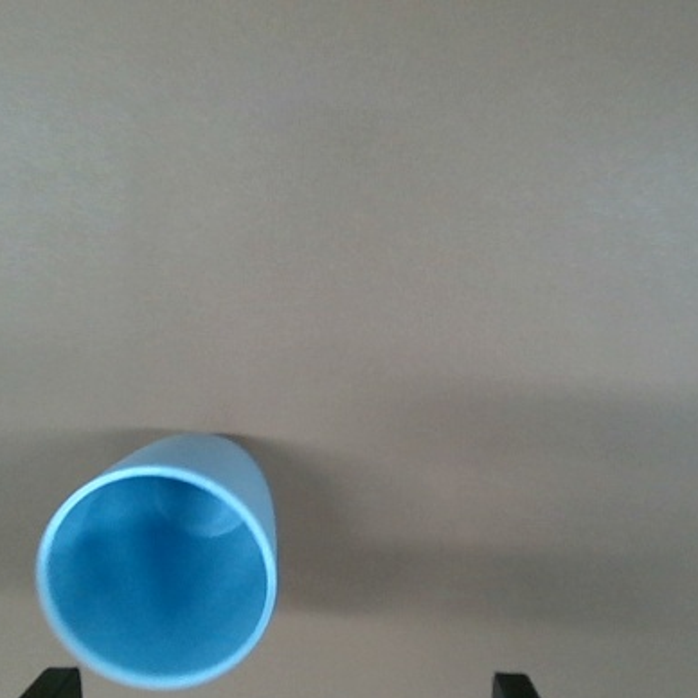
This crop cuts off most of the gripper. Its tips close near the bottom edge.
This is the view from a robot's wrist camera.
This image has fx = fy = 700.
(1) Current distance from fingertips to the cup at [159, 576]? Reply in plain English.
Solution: That's about 14.5 cm.
